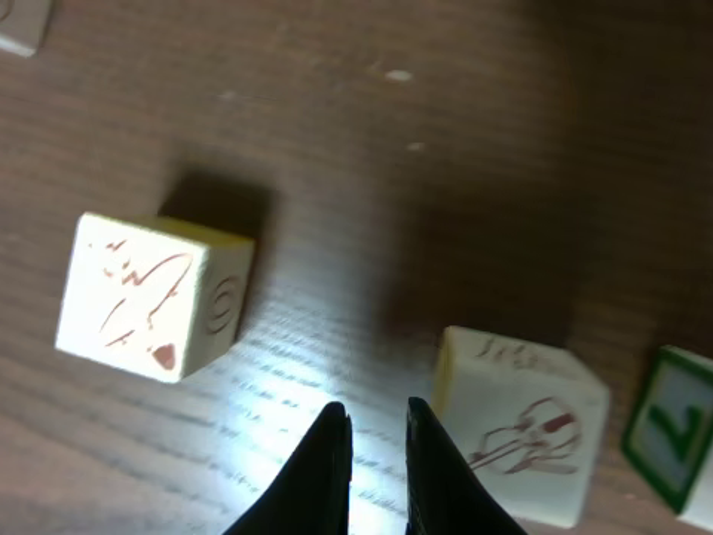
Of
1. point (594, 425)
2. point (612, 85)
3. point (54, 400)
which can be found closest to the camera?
point (594, 425)

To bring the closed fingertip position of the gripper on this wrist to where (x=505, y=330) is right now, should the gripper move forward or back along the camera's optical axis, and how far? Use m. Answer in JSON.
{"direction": "forward", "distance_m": 0.026}

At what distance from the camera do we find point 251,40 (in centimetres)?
12.4

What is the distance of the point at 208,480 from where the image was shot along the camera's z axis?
5.39 inches

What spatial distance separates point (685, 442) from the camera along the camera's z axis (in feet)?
0.314

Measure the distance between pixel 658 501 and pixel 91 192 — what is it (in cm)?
17.1

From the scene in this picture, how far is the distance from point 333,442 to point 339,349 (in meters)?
0.053

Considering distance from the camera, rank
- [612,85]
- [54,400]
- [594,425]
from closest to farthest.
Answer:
[594,425] → [612,85] → [54,400]

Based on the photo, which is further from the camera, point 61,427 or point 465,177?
point 61,427

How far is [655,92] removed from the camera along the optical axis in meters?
0.112

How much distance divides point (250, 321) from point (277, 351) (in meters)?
0.011

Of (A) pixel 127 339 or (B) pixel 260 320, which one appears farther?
(B) pixel 260 320

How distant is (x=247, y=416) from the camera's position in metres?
0.134

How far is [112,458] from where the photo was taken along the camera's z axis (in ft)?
0.460

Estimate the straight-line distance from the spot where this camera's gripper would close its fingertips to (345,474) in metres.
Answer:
0.010

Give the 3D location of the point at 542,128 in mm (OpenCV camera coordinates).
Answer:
(46, -34, 116)

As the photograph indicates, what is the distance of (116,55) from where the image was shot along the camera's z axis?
129 mm

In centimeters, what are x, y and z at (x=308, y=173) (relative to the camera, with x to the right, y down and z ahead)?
(-1.2, -2.4, 12.5)

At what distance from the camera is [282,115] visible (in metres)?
0.124

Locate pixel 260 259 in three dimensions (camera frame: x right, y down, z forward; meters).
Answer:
(-0.025, -0.002, 0.129)

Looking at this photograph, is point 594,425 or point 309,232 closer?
point 594,425

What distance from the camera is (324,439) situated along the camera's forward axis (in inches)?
3.00

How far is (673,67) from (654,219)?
36mm

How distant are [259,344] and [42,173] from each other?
0.254 feet

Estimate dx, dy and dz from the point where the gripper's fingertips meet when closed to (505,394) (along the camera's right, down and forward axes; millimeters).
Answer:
(28, -9, 0)

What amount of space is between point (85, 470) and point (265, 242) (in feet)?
0.286

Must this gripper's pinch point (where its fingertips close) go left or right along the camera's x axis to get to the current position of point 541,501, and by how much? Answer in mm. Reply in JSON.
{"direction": "right", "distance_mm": 35}
